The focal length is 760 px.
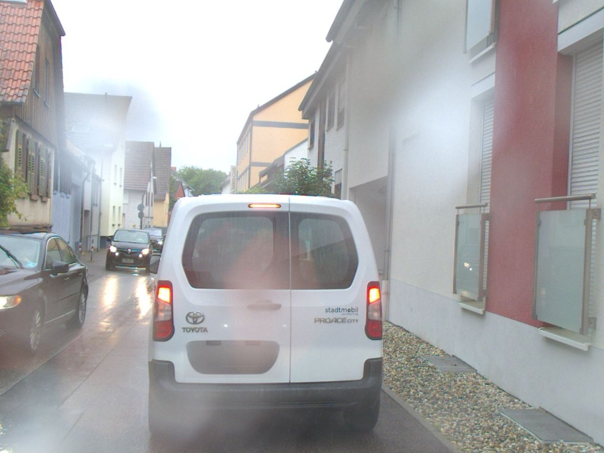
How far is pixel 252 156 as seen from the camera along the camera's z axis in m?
54.2

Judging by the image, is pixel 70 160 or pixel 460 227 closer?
pixel 460 227

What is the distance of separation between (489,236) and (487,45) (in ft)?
8.03

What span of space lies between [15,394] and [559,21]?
6991 millimetres

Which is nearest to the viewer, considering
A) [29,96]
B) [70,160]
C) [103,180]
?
[29,96]

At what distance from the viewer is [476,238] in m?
9.26

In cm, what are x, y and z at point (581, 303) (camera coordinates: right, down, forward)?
(218, 57, 593)

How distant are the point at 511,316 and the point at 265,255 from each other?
11.3 ft

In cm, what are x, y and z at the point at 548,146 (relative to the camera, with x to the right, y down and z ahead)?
(228, -71, 704)

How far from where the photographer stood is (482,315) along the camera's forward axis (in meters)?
8.80

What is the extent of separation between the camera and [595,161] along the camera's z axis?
643 cm

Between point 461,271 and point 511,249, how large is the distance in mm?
1527

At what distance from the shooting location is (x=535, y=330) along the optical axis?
7240mm

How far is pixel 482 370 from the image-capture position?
28.5 ft

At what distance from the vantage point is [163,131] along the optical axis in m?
5.44

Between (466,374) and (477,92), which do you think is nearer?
(466,374)

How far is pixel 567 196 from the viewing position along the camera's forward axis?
6396mm

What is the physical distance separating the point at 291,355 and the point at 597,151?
313cm

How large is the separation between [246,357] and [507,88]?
14.7ft

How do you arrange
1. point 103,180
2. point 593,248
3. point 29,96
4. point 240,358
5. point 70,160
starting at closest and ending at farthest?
point 240,358
point 593,248
point 29,96
point 70,160
point 103,180

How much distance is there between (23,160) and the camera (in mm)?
21434

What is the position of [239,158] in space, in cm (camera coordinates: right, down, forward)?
(-597, -621, 7327)

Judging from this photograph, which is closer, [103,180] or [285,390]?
[285,390]
